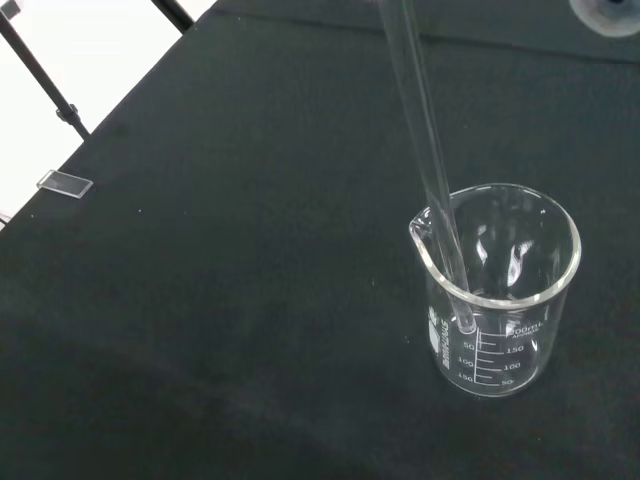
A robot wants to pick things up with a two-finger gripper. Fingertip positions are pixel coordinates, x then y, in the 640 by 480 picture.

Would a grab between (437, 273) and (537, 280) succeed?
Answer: No

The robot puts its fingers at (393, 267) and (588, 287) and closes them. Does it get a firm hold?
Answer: Yes

